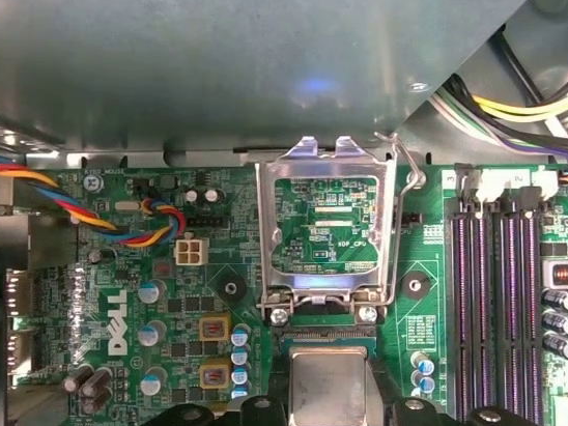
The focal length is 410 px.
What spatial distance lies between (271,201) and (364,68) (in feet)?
0.218

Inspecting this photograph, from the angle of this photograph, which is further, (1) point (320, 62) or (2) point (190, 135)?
(2) point (190, 135)

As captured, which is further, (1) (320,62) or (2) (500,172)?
(2) (500,172)

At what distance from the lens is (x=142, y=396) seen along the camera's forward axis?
0.166 m

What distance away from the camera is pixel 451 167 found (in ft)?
0.541

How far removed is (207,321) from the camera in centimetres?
15.9

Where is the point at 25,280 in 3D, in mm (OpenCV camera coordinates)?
(-102, 27, 164)

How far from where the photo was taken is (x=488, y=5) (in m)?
0.062

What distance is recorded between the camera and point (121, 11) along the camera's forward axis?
66 mm

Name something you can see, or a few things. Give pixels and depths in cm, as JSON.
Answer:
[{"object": "cpu", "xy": [328, 386], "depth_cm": 15.7}, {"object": "green motherboard", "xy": [32, 245], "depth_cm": 14.3}, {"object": "green board", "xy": [177, 307], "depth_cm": 16.6}]

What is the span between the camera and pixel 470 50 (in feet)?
0.258

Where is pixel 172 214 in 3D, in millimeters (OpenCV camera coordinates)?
(-39, 0, 147)

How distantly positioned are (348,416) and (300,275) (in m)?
0.058

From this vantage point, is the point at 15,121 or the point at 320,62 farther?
the point at 15,121

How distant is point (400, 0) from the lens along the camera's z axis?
0.062m

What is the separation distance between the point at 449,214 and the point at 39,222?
153mm

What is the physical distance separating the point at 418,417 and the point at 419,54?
0.085m

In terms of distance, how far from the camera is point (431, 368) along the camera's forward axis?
0.158 meters
